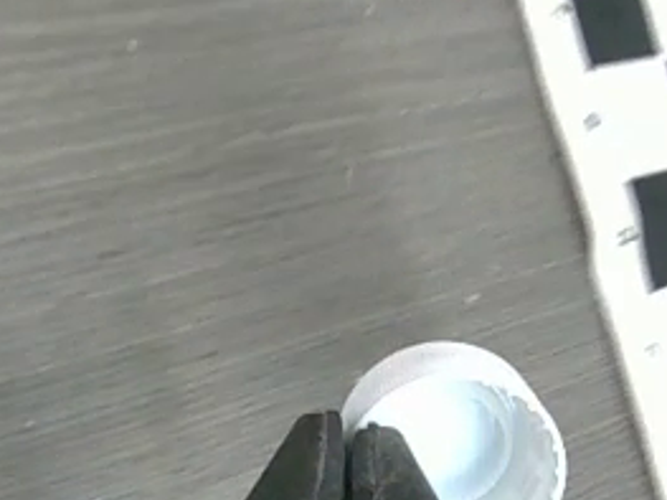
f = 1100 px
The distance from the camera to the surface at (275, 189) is 29 centimeters.
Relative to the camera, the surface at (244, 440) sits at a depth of 27 centimeters.
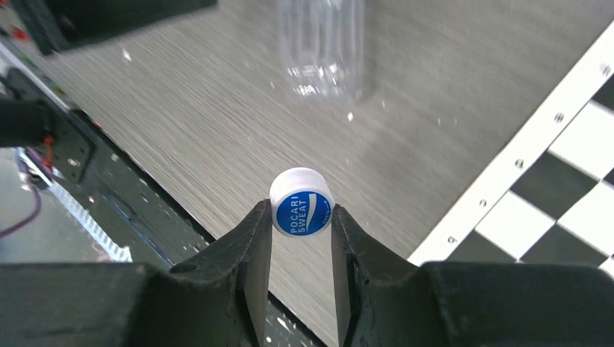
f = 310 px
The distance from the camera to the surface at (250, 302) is 8 centimeters.
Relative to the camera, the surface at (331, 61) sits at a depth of 27 centimeters.
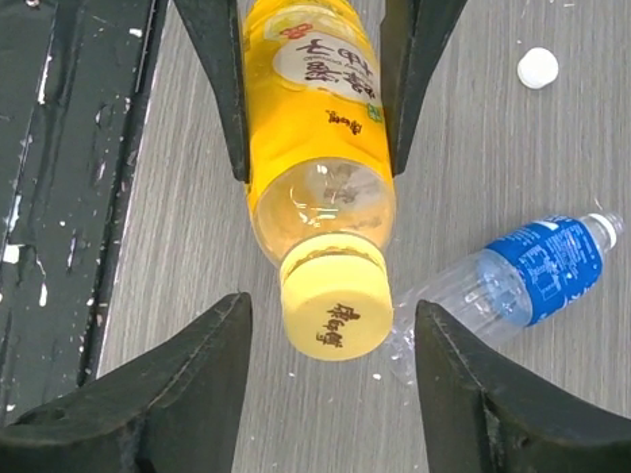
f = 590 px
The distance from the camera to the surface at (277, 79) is 22 centimeters.
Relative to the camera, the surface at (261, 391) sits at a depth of 40 centimeters.
